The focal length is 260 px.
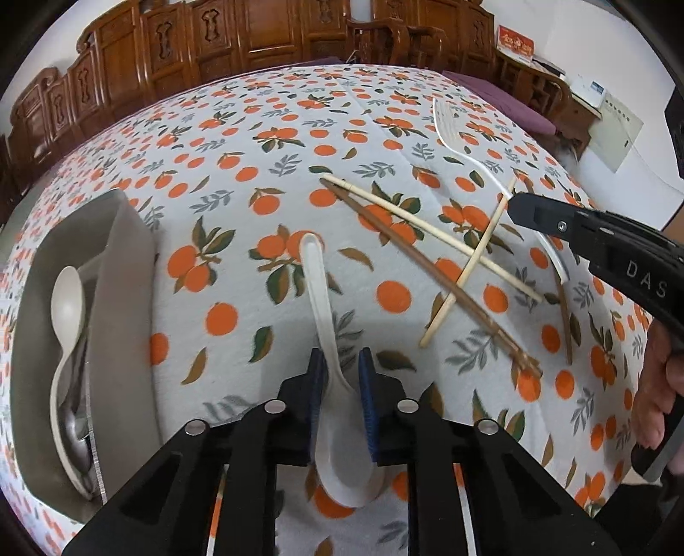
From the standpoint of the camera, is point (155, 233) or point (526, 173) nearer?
point (155, 233)

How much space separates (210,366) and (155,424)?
51 millimetres

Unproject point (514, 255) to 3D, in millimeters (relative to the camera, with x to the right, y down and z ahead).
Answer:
(134, -27, 172)

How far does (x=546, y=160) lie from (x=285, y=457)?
0.457 m

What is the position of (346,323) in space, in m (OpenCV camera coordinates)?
(0.003, 0.018, 0.143)

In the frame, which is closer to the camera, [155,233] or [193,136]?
[155,233]

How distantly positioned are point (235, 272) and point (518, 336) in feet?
0.610

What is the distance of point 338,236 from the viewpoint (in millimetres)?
172

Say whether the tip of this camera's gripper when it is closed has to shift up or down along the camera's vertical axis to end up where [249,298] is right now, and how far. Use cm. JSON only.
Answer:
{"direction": "up", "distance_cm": 3.0}

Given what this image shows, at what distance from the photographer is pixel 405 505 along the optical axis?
3.74 inches

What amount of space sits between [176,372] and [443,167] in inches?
10.77

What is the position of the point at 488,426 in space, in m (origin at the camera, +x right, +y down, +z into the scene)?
(0.045, 0.041, 0.063)

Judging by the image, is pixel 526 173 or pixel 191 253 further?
pixel 526 173

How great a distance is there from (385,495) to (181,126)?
0.467 meters

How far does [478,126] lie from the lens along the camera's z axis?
28.9 centimetres

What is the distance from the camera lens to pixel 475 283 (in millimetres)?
158

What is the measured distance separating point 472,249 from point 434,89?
0.412 meters

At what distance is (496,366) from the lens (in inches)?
5.15

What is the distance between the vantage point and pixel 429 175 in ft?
0.692

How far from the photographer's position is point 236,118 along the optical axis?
0.897 feet

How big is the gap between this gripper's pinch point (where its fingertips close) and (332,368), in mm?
6

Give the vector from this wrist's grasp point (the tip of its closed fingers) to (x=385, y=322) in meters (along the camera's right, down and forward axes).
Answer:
(0.025, -0.017, 0.013)

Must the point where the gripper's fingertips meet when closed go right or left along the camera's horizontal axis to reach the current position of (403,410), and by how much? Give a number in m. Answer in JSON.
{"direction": "right", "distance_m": 0.019}

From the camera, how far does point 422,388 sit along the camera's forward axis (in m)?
0.126

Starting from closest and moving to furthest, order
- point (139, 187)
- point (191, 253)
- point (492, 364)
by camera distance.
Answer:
point (492, 364) < point (191, 253) < point (139, 187)

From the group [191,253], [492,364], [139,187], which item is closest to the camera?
[492,364]

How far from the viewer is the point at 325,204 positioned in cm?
18.7
